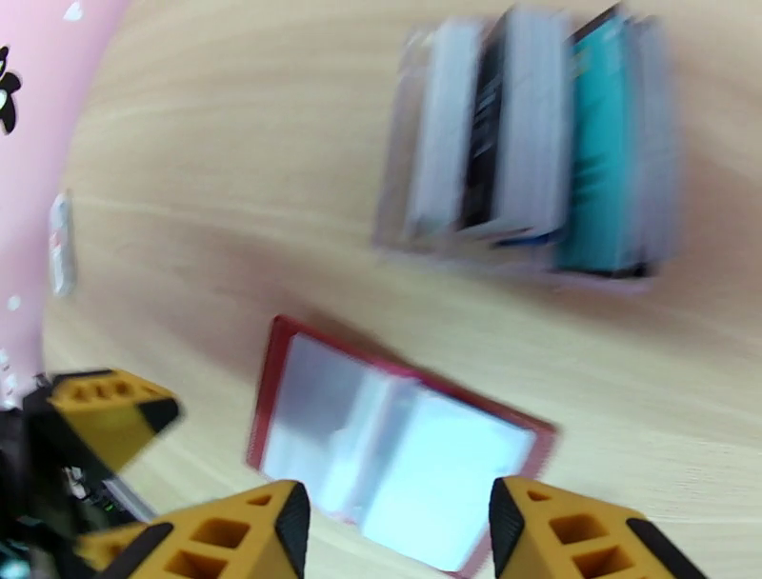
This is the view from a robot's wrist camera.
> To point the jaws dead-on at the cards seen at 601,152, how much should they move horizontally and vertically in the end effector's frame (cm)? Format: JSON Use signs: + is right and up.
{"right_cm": 6.0, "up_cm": 7.7}
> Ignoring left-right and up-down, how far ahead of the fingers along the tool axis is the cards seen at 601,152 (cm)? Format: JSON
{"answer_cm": 5.3}
